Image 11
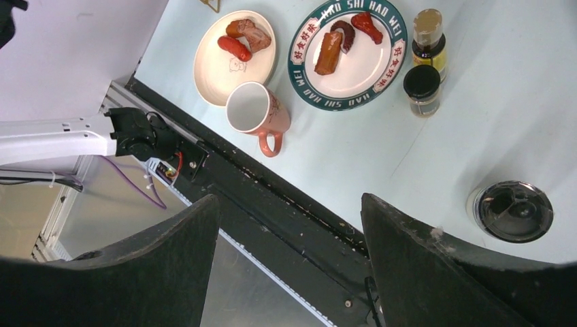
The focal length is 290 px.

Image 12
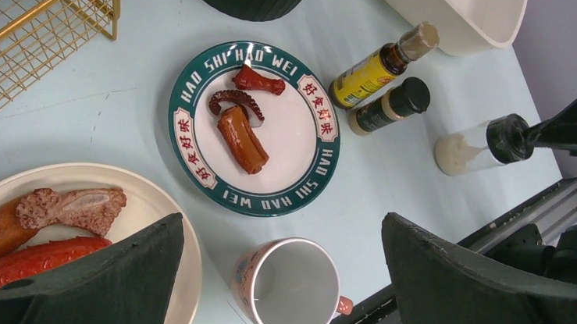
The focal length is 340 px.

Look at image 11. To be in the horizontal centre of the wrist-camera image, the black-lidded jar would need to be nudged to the left.
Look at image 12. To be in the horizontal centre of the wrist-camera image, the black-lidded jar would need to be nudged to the left.
